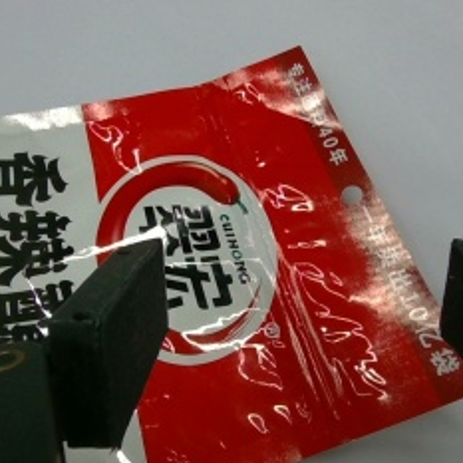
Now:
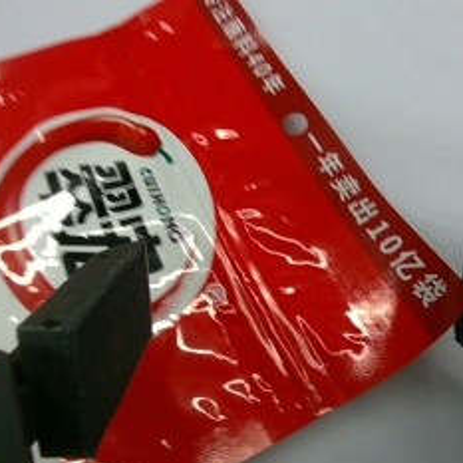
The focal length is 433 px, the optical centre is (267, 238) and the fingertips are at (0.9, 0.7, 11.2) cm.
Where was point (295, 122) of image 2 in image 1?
[352, 193]
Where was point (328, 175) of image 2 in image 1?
[375, 245]
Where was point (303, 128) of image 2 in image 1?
[358, 200]
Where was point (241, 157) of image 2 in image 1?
[304, 217]
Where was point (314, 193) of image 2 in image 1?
[362, 258]
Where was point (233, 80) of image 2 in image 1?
[304, 147]
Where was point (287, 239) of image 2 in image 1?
[335, 294]
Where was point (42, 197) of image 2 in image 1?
[142, 229]
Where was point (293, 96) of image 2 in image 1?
[353, 170]
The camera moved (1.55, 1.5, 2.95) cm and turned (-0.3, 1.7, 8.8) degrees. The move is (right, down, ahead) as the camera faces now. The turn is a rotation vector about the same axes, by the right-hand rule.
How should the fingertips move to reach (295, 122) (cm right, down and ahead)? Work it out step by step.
Match in image 1: (352, 193)
Lens distortion: small
Corrected for the turn = (352, 193) rotated by (0.3, -1.7, -8.8) degrees = (331, 180)
Shift in y = 180 - 122 = 58 px
Pixels from centre = 180 - 238 = -58 px
Depth = (focal length * move down - pixels from centre * move ahead) / shift = (433 * 1.5 - (-58) * 2.95) / 58 = (649.5 - (-171.1)) / 58 = 820.6 / 58 = 14.1 cm
Right of the camera = (x - centre x) * depth / focal length = (295 - 267) * 14.1 / 433 = 0.9 cm
Down from the camera = (y - centre y) * depth / focal length = (122 - 238) * 14.1 / 433 = -3.8 cm
From the fingertips = (right, down, depth) - fingertips = (0.9, -3.8, 14.1) - (0.9, 0.7, 11.2) = (0.0, -4.5, 2.9) cm
Between the fingers? no
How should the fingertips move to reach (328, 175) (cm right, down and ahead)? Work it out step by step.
Match in image 1: (375, 245)
Lens distortion: small
Corrected for the turn = (375, 245) rotated by (0.3, -1.7, -8.8) degrees = (361, 227)
Shift in y = 227 - 175 = 52 px
Pixels from centre = 227 - 238 = -11 px
Depth = (focal length * move down - pixels from centre * move ahead) / shift = (433 * 1.5 - (-11) * 2.95) / 52 = (649.5 - (-32.45)) / 52 = 681.95 / 52 = 13.1 cm
Right of the camera = (x - centre x) * depth / focal length = (328 - 267) * 13.1 / 433 = 1.8 cm
Down from the camera = (y - centre y) * depth / focal length = (175 - 238) * 13.1 / 433 = -1.9 cm
From the fingertips = (right, down, depth) - fingertips = (1.8, -1.9, 13.1) - (0.9, 0.7, 11.2) = (0.9, -2.6, 1.9) cm
Between the fingers? no
